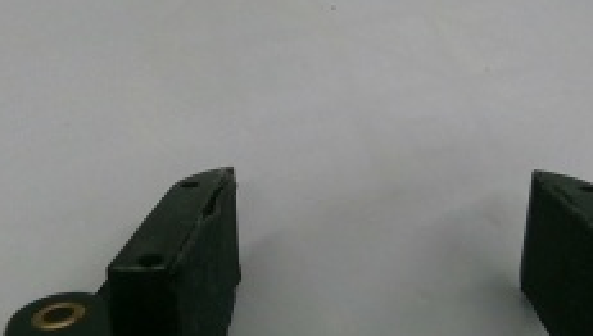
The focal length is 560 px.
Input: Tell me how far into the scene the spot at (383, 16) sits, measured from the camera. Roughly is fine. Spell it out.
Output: One hundred forty-eight millimetres.
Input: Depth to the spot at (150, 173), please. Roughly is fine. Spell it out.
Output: One hundred twenty-two millimetres.
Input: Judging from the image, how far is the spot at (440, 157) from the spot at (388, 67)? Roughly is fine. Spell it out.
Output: Twenty-eight millimetres.
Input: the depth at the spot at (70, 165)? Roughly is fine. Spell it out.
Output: One hundred twenty-three millimetres.
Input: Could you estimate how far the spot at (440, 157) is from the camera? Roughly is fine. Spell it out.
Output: One hundred twenty-four millimetres.
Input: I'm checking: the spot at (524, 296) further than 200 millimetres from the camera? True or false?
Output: False.
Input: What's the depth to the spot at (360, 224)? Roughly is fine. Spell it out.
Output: One hundred sixteen millimetres.
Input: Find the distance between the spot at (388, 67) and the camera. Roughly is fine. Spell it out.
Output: One hundred thirty-eight millimetres.
